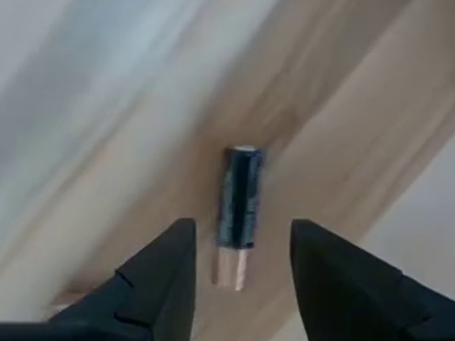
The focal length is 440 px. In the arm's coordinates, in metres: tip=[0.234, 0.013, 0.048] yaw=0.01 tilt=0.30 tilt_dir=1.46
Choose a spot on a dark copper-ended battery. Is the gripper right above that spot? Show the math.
Dark copper-ended battery: at (241, 186)
Going straight down, the gripper lands at: (229, 218)
Offset right in the image ≈ 0.004 m
Offset up in the image ≈ 0.011 m
Image right, in the arm's axes = (cos(yaw), sin(yaw)) = (cos(0.01), sin(0.01)) = (1.000, 0.010)
Image up, in the arm's axes = (-sin(yaw), cos(yaw)) = (-0.010, 1.000)
Move = offset right * image right + offset up * image up = 0.004 * (1.000, 0.010) + 0.011 * (-0.010, 1.000) = (0.004, 0.011) m
New position = tip + move = (0.234, 0.013) + (0.004, 0.011) = (0.238, 0.024) m
Distance to move = sqrt(0.004^2 + 0.011^2) = 0.012 m
Lined up (within 0.02 m)? 0.012 < 0.02, so yes
